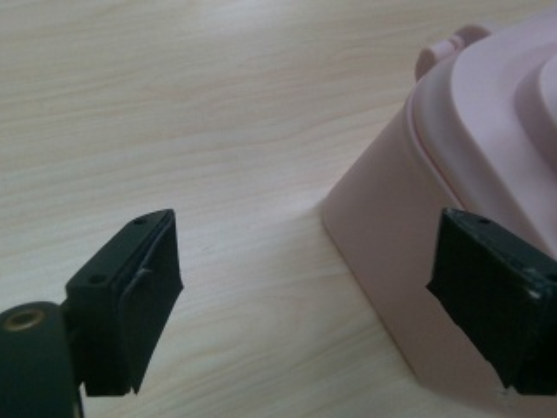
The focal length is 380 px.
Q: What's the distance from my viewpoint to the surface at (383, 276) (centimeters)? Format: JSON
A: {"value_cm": 21.5}
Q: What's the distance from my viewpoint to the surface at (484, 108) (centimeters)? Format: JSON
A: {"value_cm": 13.7}
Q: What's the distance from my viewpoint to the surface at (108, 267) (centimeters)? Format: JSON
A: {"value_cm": 7.0}
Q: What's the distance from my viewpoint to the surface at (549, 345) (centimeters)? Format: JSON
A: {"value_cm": 7.0}
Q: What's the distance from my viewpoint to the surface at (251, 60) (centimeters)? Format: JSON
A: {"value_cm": 27.8}
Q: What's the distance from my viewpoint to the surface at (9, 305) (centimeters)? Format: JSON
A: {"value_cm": 20.3}
